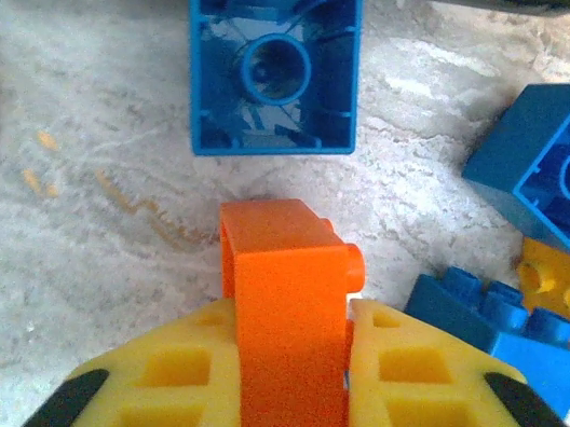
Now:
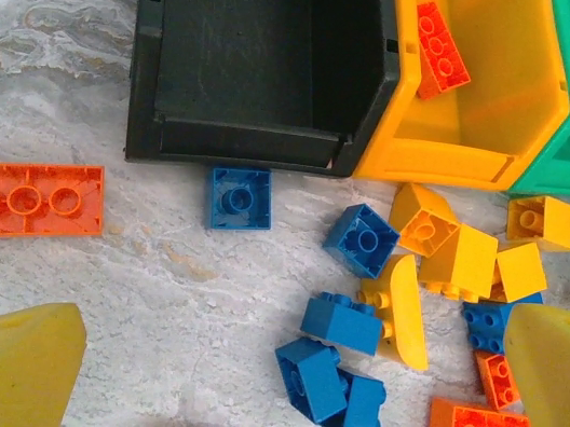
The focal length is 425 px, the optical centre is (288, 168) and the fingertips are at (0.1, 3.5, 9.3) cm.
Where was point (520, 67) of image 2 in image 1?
out of view
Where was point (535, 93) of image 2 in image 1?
out of view
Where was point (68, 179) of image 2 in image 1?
out of view
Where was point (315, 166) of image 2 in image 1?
out of view
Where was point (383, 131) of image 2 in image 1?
out of view
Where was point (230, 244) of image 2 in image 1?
[255, 169]
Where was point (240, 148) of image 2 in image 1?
out of view
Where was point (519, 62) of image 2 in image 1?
out of view
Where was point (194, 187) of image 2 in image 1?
[163, 31]
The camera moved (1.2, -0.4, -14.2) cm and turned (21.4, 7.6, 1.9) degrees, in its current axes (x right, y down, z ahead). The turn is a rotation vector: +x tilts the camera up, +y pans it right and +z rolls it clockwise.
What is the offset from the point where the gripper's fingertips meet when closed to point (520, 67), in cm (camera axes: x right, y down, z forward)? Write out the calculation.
Match in image 1: out of view, so can't triangulate
Depth ≈ 27.0 cm
Right of the camera ≈ 15.0 cm
Down from the camera ≈ -6.5 cm
Offset = (right, down, depth) − fingertips = (15.0, -6.5, 27.0) − (0.1, 3.5, 9.3) = (14.9, -10.0, 17.7) cm
Between the fingers? no
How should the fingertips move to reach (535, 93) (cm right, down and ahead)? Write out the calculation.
Match in image 1: out of view, so can't triangulate
Depth ≈ 25.9 cm
Right of the camera ≈ 15.3 cm
Down from the camera ≈ -4.7 cm
Offset = (right, down, depth) − fingertips = (15.3, -4.7, 25.9) − (0.1, 3.5, 9.3) = (15.2, -8.2, 16.6) cm
Between the fingers? no
